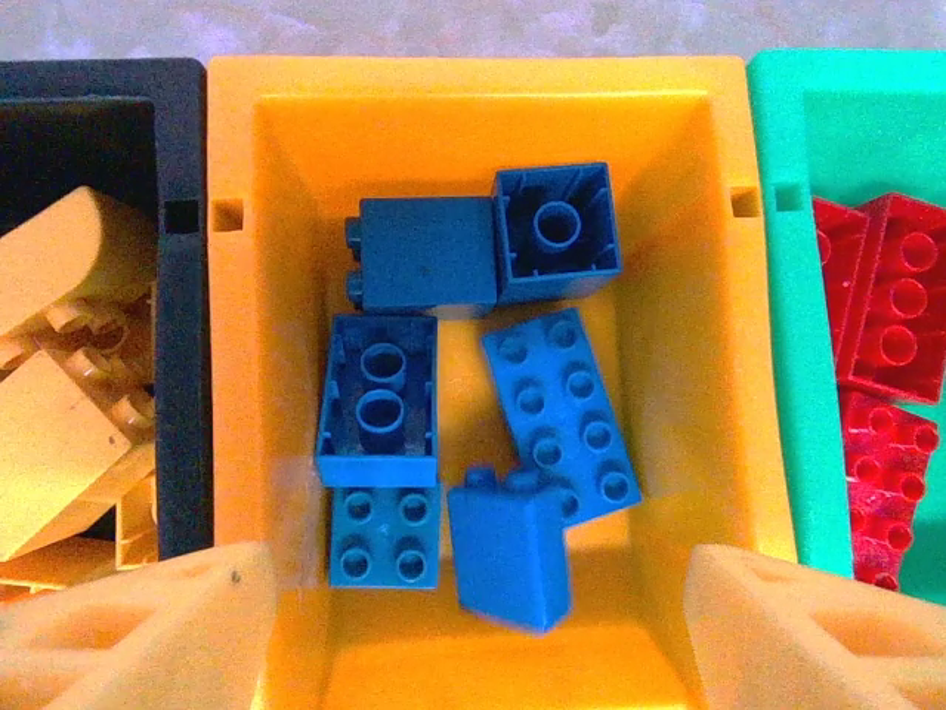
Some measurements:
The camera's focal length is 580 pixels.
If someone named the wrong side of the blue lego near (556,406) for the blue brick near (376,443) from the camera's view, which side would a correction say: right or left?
left

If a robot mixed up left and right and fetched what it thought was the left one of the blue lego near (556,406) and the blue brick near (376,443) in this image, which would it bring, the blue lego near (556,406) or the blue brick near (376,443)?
the blue lego

